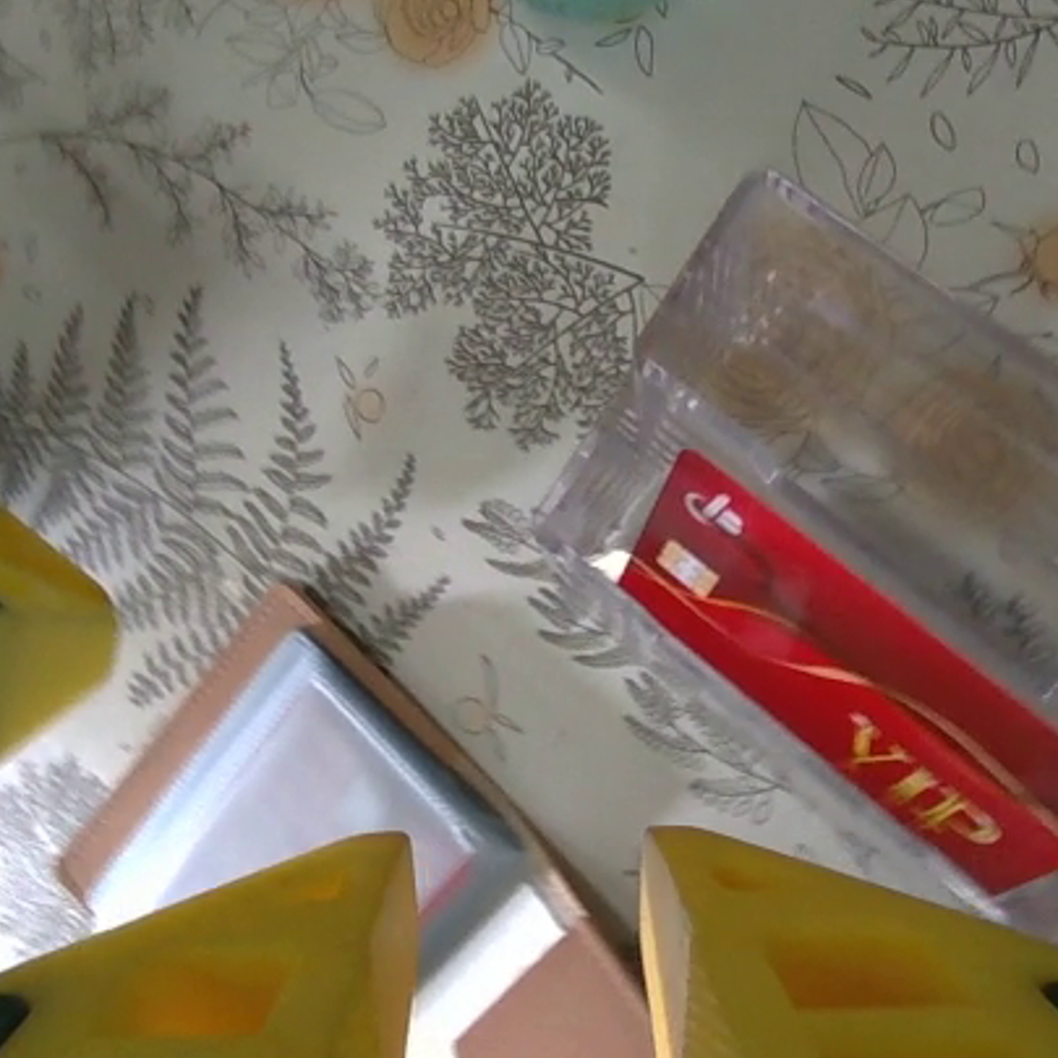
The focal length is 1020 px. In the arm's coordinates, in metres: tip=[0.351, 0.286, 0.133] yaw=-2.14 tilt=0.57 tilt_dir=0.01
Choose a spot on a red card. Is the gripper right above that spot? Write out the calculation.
Red card: at (863, 740)
Going straight down, the gripper lands at: (720, 679)
Error right in the picture ≈ 0.028 m
Error up in the picture ≈ -0.006 m
Picture right, in the arm's axes = (cos(yaw), sin(yaw)) = (cos(-2.14), sin(-2.14)) = (-0.539, -0.842)
Picture up, in the arm's axes = (-sin(yaw), cos(yaw)) = (0.842, -0.539)
Move = error right · picture right + error up · picture up = 0.028 · (-0.539, -0.842) + (-0.006) · (0.842, -0.539) = (-0.020, -0.020) m
Target = tip + move = (0.351, 0.286) + (-0.020, -0.020) = (0.331, 0.266) m
Length of the move = √((-0.020)² + (-0.020)²) = 0.028 m
Lined up (within 0.02 m)? 0.028 ≥ 0.02, so no
